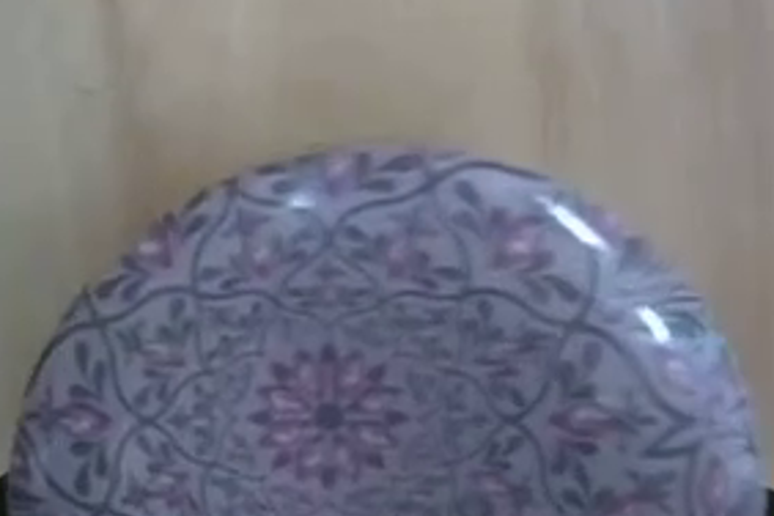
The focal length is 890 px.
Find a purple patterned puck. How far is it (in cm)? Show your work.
Location: (388, 495)
Endpoints: (12, 494), (761, 494)
Size in the image = 761 - 12 = 749 px
Physical size ~ 6.2 cm
Distance from the camera = focal length * physical size / size in the image = 890 * 6.2 / 749 = 7.4 cm
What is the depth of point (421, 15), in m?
0.10
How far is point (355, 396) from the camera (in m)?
0.07
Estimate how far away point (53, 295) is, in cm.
10.7
